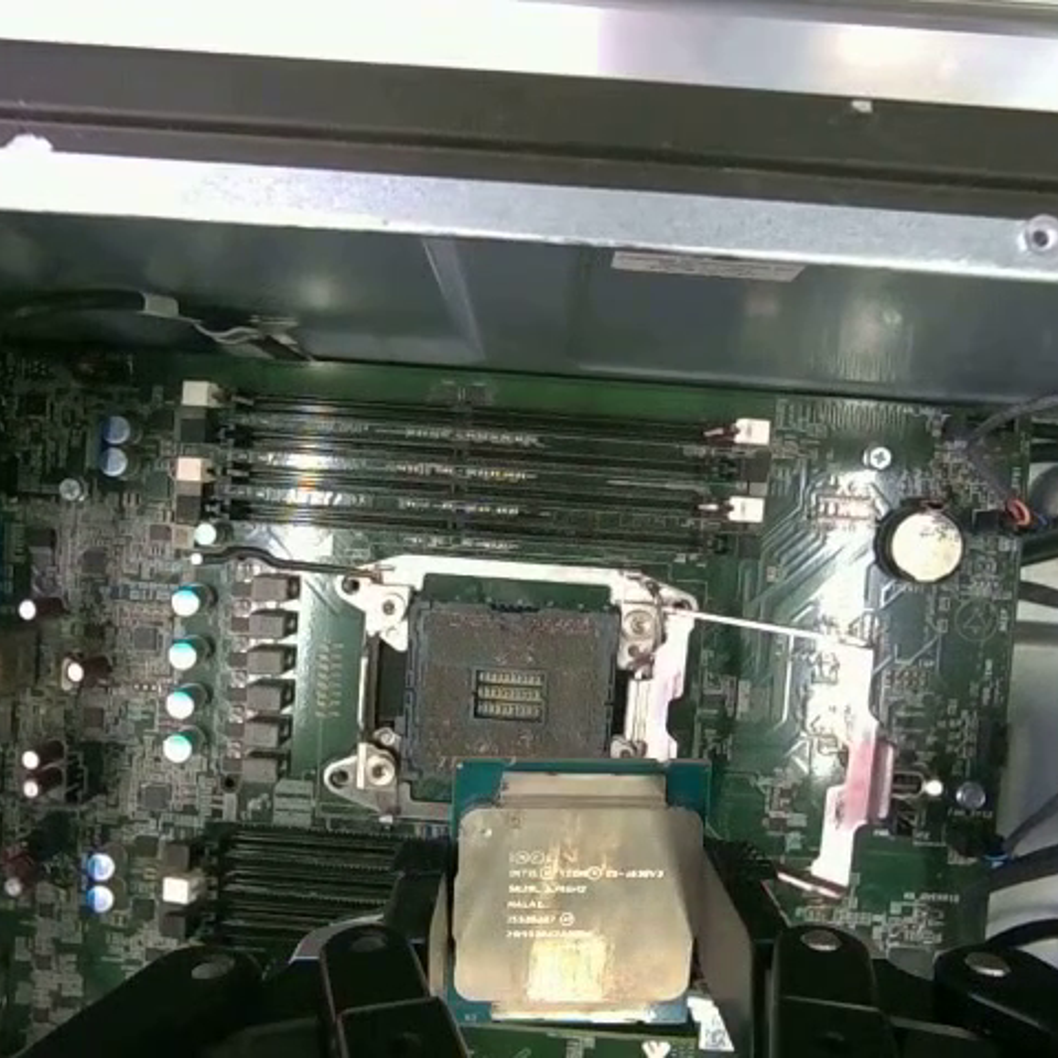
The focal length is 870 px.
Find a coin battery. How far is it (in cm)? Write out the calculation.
Location: (918, 541)
Opposite edges: (876, 545), (964, 545)
Span in the image = 964 - 876 = 88 px
Physical span ≈ 2.4 cm
Depth = focal length · physical span / span in the image = 870 · 2.4 / 88 = 23.7 cm
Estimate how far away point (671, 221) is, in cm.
10.0
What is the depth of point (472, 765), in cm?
14.6
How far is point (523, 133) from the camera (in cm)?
9.9
